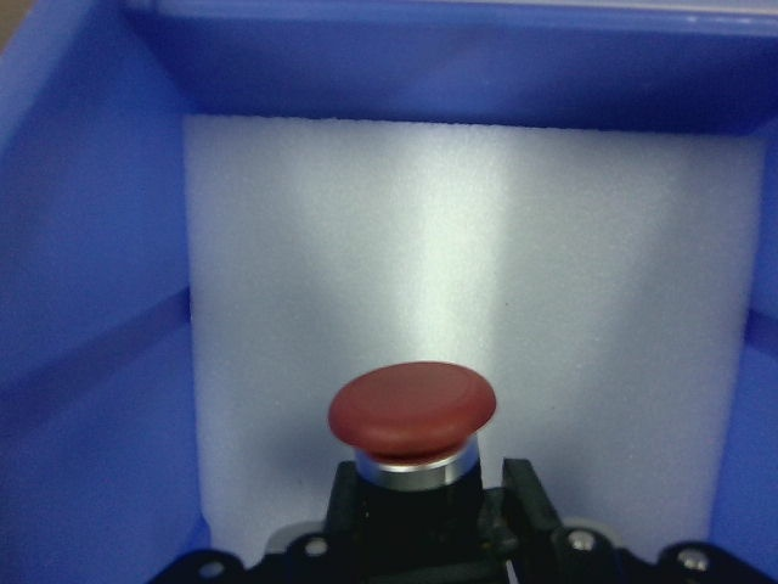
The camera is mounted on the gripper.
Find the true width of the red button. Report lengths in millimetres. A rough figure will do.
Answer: 41 mm
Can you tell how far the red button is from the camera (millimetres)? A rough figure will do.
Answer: The camera is 133 mm from the red button.
